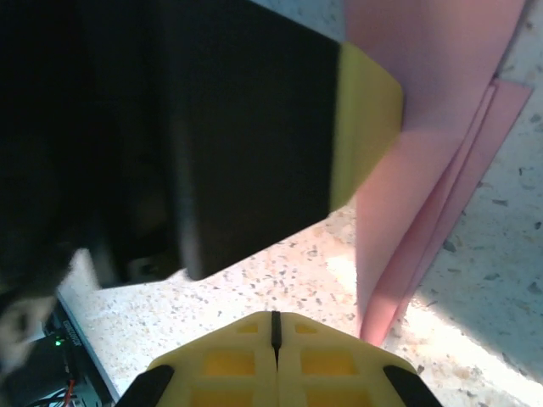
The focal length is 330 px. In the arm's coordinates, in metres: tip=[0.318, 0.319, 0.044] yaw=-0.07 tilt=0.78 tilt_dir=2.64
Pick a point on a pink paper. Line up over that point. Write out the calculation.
Pink paper: pixel (442, 47)
Going straight down, the gripper lands at: (345, 290)
Offset right in the image ≈ 0.029 m
Offset up in the image ≈ 0.076 m
Image right, in the arm's axes = (cos(yaw), sin(yaw)) = (cos(-0.07), sin(-0.07)) = (0.998, -0.070)
Image up, in the arm's axes = (-sin(yaw), cos(yaw)) = (0.070, 0.998)
Move = offset right × image right + offset up × image up = 0.029 × (0.998, -0.070) + 0.076 × (0.070, 0.998) = (0.034, 0.074) m
Goal = tip + move = (0.318, 0.319) + (0.034, 0.074) = (0.352, 0.393) m
Length of the move = √(0.034² + 0.074²) = 0.081 m
Lined up to begin with (within 0.02 m)? 0.081 ≥ 0.02, so no
